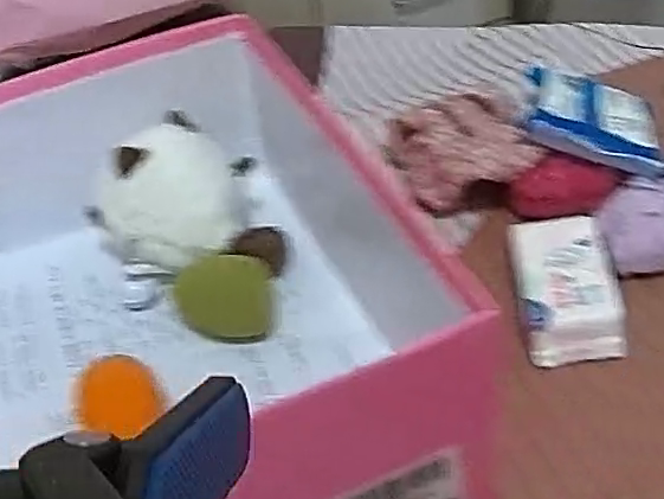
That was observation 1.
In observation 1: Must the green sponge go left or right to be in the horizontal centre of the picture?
Right
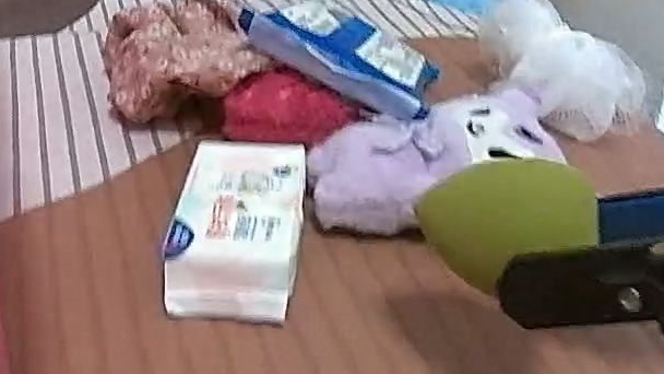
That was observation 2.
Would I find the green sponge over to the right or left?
Right
